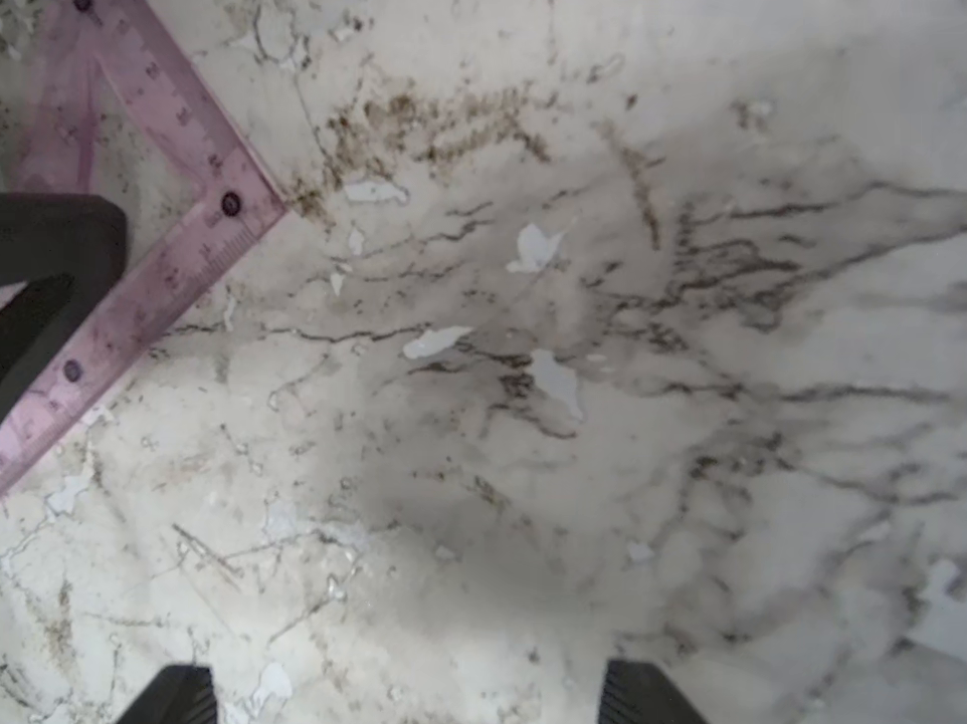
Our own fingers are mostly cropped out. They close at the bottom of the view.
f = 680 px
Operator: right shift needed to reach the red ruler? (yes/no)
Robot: no
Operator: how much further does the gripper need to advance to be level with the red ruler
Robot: approx. 7.2 cm
